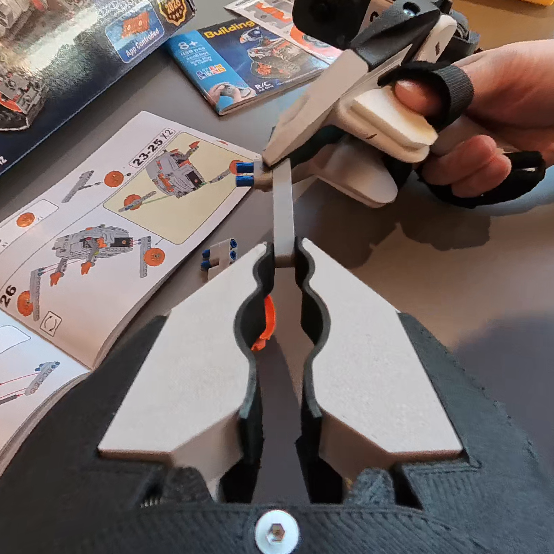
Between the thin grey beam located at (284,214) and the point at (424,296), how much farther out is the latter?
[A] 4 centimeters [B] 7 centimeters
B
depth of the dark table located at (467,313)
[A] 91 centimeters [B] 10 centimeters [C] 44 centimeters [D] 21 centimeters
D
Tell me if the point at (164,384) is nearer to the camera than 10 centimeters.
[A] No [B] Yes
B
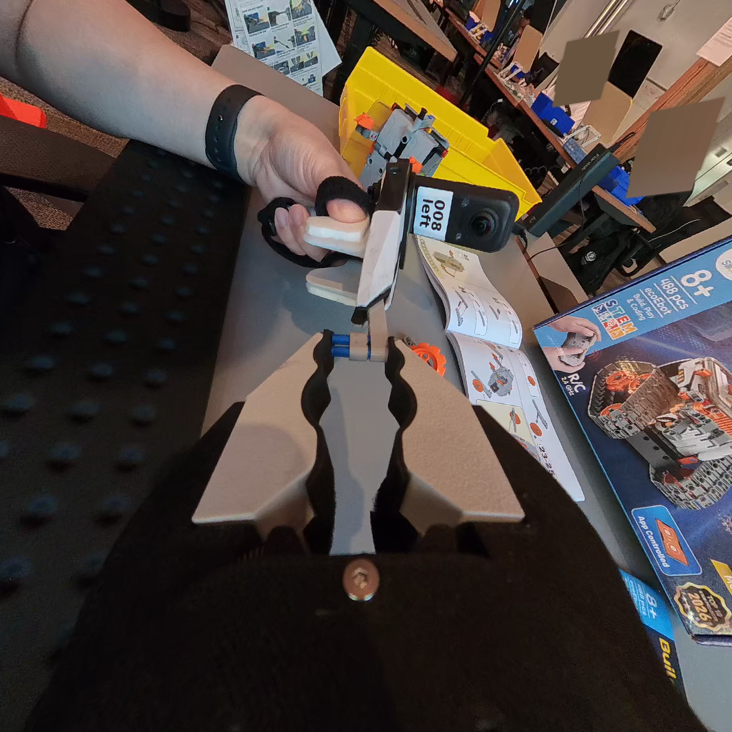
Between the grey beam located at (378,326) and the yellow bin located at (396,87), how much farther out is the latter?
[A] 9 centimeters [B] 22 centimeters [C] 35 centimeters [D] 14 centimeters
C
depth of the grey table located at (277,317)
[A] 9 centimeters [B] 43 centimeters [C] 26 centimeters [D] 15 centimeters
C
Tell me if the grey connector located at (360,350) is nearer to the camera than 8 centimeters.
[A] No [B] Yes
A
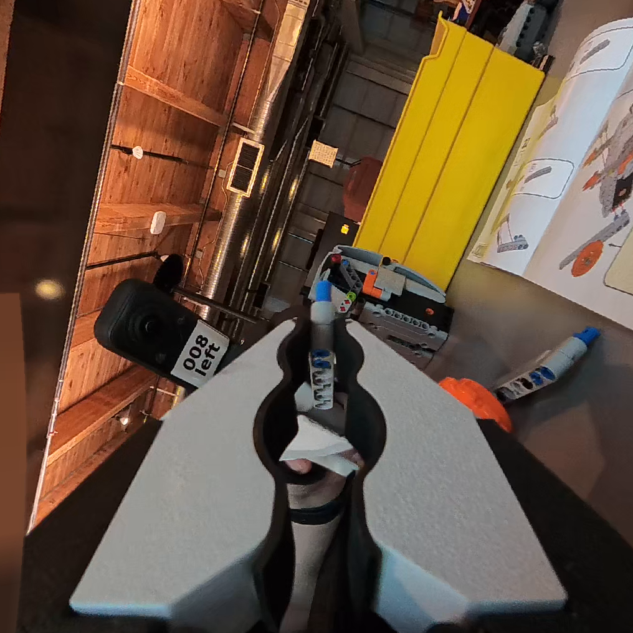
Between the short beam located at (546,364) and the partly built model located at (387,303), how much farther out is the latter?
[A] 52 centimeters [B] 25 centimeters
B
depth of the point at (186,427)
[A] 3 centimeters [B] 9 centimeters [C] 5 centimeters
B
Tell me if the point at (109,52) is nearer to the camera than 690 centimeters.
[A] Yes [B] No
A
